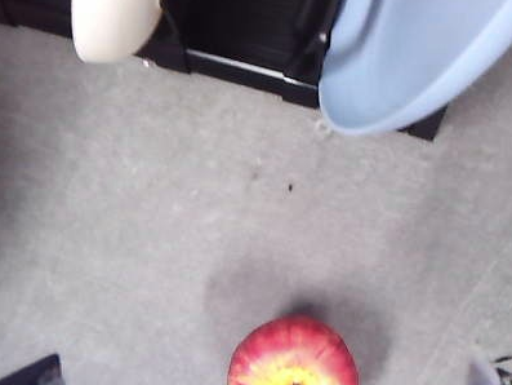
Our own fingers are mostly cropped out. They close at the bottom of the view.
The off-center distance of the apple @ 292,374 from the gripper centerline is 1.1 centimetres to the right.
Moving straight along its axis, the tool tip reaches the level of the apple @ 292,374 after 14.0 centimetres.
